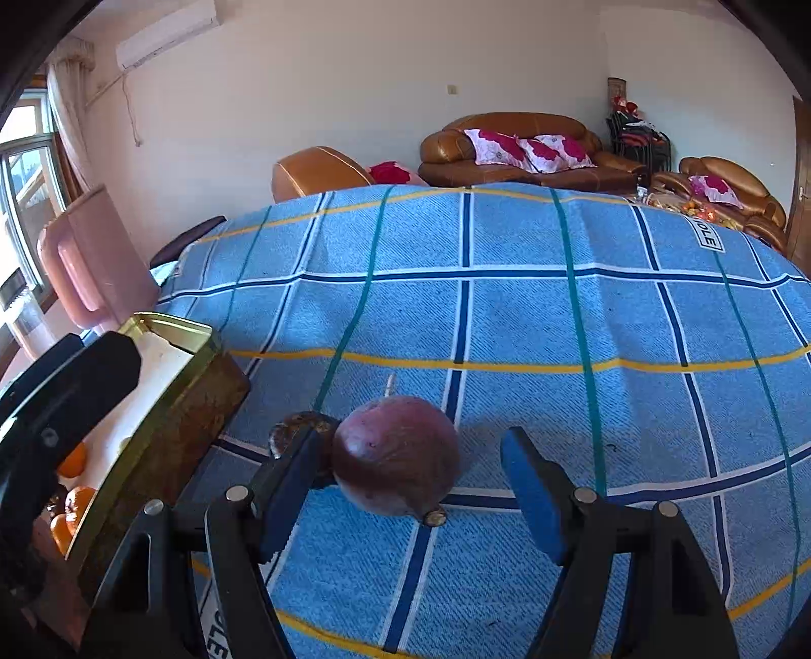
toward the blue checked cloth at (643,341), the camera-relative depth direction for the reddish-purple fruit at (395,451): farther
Left/right direction to push the reddish-purple fruit at (395,451) to the blue checked cloth at (643,341): right.
Sliding the reddish-purple fruit at (395,451) over to the blue checked cloth at (643,341) would move it in the image in this vertical direction: up.
